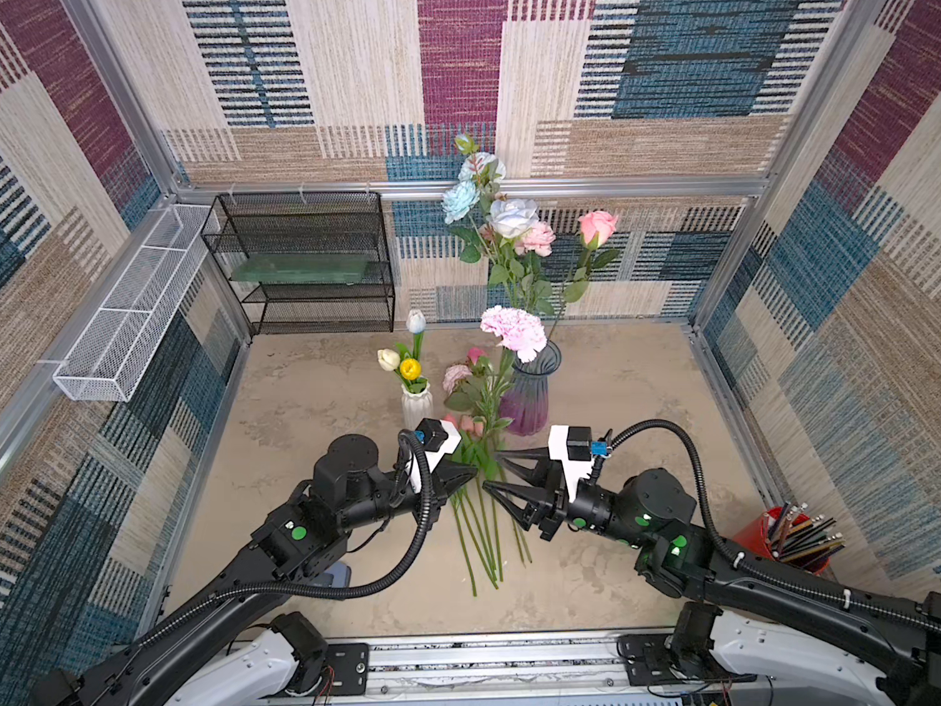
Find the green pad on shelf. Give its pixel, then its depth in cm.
(256, 268), 100.1 cm
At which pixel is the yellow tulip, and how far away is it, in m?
(410, 369), 0.737 m
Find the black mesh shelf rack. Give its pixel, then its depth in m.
(291, 259), 1.088 m
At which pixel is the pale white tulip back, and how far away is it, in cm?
(415, 321), 81.4 cm
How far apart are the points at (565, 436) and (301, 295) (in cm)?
85.7
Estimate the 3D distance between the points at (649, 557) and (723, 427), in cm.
61.3
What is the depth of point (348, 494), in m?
0.53
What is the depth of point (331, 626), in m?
0.80
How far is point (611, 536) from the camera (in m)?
0.58
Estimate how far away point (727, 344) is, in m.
1.16
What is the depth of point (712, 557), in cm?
54.1
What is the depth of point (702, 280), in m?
1.18
